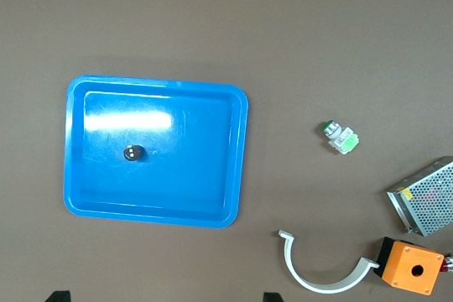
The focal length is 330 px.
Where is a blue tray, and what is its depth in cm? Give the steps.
Pixel: (185, 126)
Edge pixels: (64, 145), (242, 157)
Apparent size = √((242 - 64)² + (157 - 145)²) = 178 px
True size ≈ 33.4 cm
Distance from the camera = focal length × true size / apparent size = 330 × 33.4 / 178 = 61.9 cm
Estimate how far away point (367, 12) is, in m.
0.58
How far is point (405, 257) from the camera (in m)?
0.57
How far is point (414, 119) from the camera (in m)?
0.60
